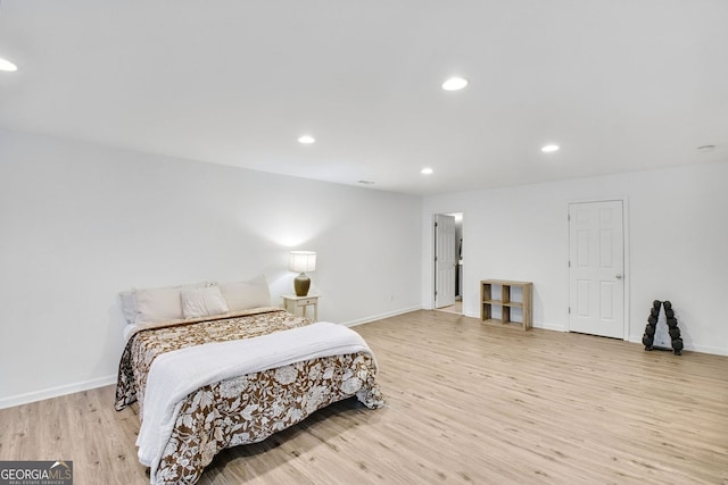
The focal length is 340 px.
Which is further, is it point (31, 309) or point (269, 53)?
point (31, 309)

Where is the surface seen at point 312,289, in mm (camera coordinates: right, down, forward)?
(-788, 710, 5219)

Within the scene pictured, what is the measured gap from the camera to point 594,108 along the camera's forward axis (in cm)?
249

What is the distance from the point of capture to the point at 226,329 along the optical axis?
3098 millimetres

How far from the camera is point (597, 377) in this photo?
353 centimetres

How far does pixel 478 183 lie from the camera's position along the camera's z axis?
5586 millimetres

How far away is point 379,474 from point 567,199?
4.91 m

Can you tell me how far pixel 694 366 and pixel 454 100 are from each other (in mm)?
4141

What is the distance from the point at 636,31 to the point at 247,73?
1.98m

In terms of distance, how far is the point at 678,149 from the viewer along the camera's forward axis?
359cm

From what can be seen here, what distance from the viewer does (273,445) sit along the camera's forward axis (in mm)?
2387

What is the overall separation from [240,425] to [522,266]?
5017 mm

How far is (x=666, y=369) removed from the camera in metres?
3.73

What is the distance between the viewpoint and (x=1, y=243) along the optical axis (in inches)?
115

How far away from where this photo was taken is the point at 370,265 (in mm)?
6109

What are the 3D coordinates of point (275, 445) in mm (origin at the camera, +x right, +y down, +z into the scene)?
(-614, 1417, 2387)

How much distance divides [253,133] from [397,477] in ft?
9.29

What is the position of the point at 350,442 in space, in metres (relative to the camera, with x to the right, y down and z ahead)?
(-0.09, 1.40, 2.40)

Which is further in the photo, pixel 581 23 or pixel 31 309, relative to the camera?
pixel 31 309

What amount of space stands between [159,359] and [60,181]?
2199 millimetres

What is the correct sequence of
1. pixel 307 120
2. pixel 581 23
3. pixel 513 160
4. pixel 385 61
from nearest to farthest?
pixel 581 23 < pixel 385 61 < pixel 307 120 < pixel 513 160

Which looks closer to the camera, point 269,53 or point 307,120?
point 269,53

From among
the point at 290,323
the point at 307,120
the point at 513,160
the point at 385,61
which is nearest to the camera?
the point at 385,61
